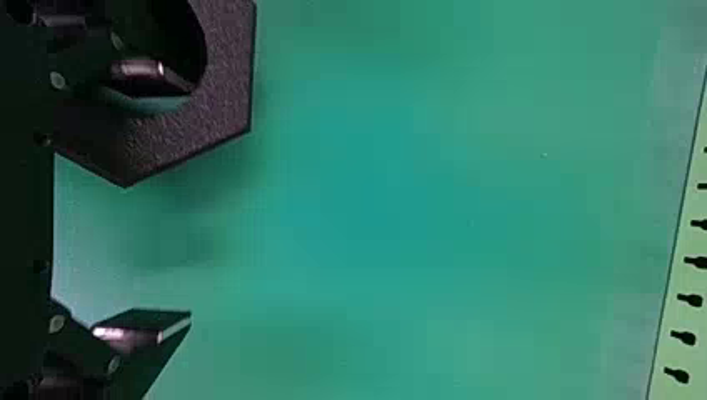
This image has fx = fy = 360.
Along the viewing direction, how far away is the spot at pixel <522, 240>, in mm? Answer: 472 millimetres
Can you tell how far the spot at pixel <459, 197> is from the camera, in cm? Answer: 46.0 centimetres
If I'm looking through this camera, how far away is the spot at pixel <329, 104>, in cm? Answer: 43.8 centimetres
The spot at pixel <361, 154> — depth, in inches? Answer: 17.5 inches
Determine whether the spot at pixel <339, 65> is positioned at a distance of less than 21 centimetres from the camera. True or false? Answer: false
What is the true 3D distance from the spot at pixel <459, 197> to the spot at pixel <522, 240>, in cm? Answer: 10.5 centimetres
